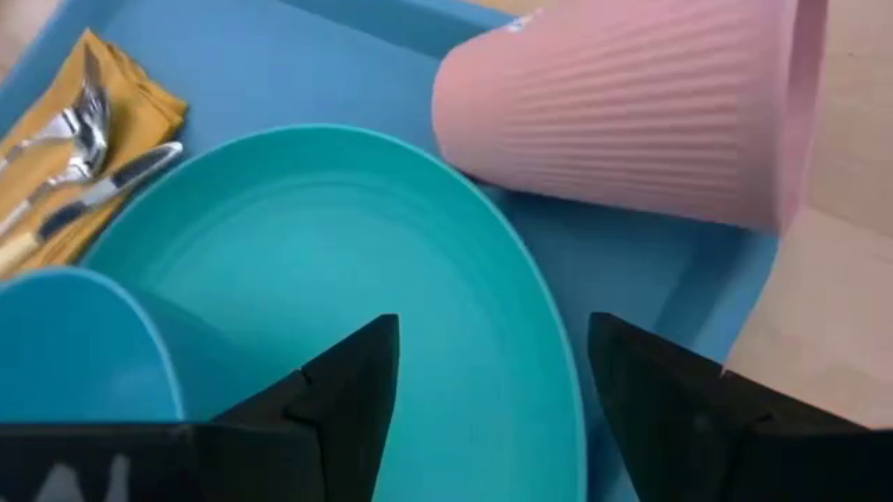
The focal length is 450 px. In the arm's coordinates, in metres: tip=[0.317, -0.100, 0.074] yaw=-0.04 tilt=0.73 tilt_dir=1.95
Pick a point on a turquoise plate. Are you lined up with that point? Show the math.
Turquoise plate: pixel (419, 251)
Spot straight below the gripper: (536, 351)
Error right in the image ≈ -0.051 m
Error up in the image ≈ 0.045 m
Image right, in the arm's axes = (cos(yaw), sin(yaw)) = (cos(-0.04), sin(-0.04)) = (0.999, -0.040)
Image up, in the arm's axes = (-sin(yaw), cos(yaw)) = (0.040, 0.999)
Move = error right × image right + error up × image up = -0.051 × (0.999, -0.040) + 0.045 × (0.040, 0.999) = (-0.049, 0.047) m
Goal = tip + move = (0.317, -0.100) + (-0.049, 0.047) = (0.268, -0.053) m
Distance to move = √((-0.049)² + 0.047²) = 0.068 m
Lined up (within 0.02 m)? 0.068 ≥ 0.02, so no
